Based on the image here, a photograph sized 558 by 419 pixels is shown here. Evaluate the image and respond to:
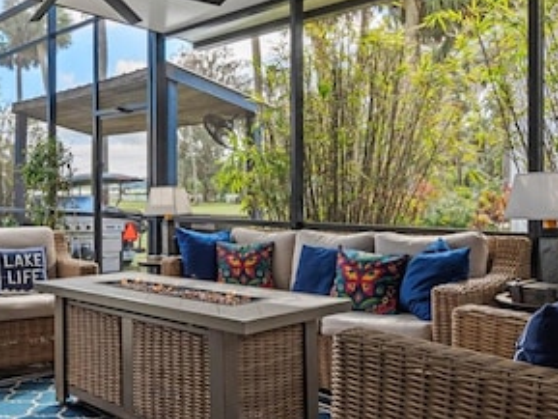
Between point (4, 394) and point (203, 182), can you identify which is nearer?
point (4, 394)

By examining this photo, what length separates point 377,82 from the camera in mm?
4841

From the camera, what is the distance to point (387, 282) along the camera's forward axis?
3.76 m

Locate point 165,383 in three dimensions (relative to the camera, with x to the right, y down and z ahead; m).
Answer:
(-0.51, 0.77, 2.69)

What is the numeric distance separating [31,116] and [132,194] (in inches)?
81.2

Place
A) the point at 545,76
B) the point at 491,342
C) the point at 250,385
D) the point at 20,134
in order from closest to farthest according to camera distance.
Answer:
the point at 250,385 → the point at 491,342 → the point at 545,76 → the point at 20,134

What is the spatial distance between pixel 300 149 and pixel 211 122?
1.16 meters

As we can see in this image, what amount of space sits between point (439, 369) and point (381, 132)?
320 centimetres

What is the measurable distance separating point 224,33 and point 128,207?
202 centimetres

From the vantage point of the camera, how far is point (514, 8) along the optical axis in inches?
169

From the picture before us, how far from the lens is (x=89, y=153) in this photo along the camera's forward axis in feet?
21.5

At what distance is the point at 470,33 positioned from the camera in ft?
14.6

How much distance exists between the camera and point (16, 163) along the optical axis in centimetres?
761

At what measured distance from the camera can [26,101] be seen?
24.1 ft

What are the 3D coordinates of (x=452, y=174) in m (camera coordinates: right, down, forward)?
(1.13, -0.24, 4.55)

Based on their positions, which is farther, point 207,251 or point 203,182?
point 203,182

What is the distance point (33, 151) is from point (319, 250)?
408 centimetres

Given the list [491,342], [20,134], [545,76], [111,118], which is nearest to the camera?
[491,342]

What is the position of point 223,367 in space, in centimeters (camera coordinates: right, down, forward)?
(-23, 62, 245)

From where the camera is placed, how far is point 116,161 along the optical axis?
640 cm

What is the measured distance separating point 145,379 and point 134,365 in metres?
0.10

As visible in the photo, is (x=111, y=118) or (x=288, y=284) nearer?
(x=288, y=284)

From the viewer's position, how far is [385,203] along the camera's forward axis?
4812 mm
